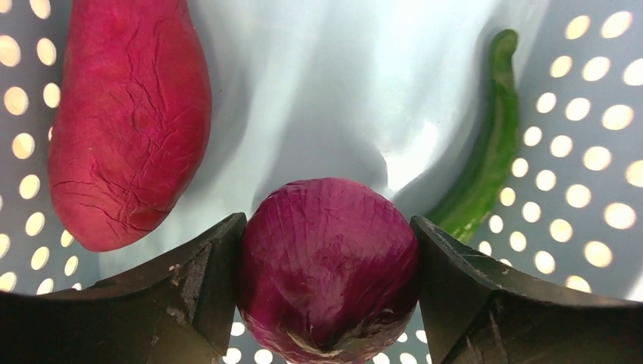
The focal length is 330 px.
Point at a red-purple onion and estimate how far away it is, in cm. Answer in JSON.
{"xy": [327, 262], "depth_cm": 9.8}
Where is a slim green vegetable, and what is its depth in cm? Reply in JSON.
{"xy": [484, 164], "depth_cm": 15.5}
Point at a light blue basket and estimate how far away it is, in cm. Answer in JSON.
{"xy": [577, 114], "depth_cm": 12.6}
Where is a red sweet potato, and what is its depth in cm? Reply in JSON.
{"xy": [126, 121], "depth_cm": 10.4}
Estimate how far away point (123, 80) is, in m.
0.10
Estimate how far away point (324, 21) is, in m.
0.14
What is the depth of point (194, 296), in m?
0.09
